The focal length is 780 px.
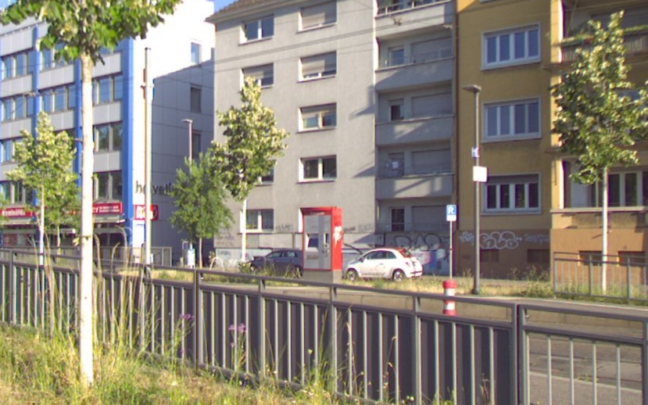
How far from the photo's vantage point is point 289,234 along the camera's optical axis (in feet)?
145

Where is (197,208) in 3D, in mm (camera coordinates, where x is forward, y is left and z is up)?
(42356, 6969, -322)

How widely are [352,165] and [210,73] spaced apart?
2091cm

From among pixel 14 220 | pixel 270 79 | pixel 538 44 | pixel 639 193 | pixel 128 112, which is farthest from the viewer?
pixel 14 220

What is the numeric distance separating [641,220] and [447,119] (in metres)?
10.4

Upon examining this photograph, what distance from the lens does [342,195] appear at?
4237 centimetres

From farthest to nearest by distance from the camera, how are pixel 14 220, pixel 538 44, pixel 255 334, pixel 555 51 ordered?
pixel 14 220, pixel 538 44, pixel 555 51, pixel 255 334

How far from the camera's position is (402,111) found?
44.4m

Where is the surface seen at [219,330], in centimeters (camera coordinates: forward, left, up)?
(671, 91, -108)

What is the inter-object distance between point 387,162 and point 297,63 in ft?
24.7

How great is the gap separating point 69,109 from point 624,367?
184 feet

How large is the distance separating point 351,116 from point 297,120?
11.4 feet

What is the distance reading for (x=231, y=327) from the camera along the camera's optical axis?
262 inches

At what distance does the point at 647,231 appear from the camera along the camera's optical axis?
32215 mm

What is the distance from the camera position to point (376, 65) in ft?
138

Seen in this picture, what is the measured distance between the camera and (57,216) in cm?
4859

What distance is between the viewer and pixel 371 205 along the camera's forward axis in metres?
41.4

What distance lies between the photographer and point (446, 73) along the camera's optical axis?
1563 inches

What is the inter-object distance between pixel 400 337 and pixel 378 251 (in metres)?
30.1

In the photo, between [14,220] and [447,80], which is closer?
[447,80]

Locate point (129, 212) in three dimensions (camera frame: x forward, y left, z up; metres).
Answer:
(51.17, 13.07, -0.62)

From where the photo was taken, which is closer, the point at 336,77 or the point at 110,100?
the point at 336,77

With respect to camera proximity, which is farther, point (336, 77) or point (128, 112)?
point (128, 112)
